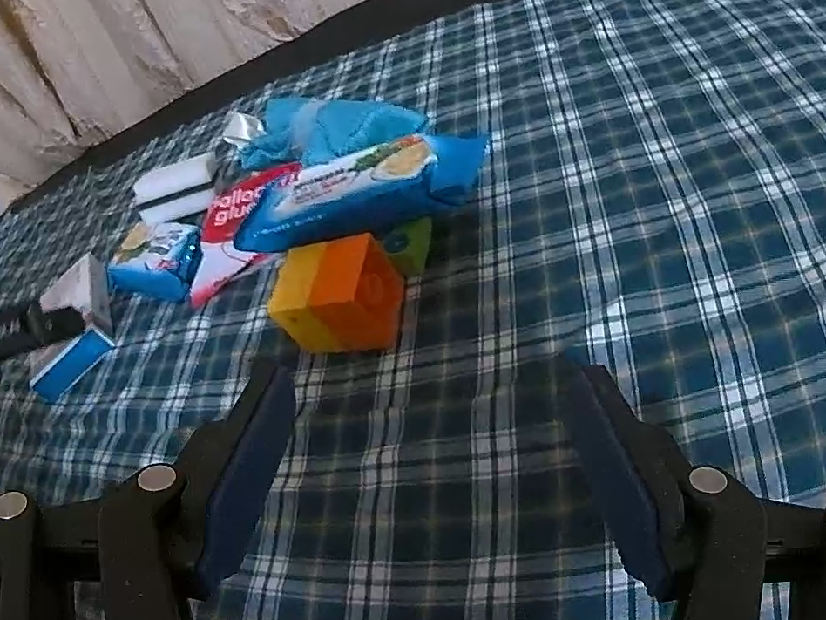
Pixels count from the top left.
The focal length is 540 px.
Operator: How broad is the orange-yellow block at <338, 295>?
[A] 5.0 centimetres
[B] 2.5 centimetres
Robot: [A] 5.0 centimetres
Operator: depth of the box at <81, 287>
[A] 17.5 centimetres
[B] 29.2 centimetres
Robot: [B] 29.2 centimetres
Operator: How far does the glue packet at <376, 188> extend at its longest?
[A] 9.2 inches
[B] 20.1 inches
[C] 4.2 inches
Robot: [C] 4.2 inches
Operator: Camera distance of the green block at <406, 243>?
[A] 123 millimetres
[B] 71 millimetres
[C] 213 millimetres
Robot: [C] 213 millimetres
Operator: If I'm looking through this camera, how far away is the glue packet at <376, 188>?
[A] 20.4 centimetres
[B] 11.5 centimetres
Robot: [A] 20.4 centimetres
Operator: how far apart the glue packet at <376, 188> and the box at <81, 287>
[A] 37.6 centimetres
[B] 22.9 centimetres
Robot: [B] 22.9 centimetres
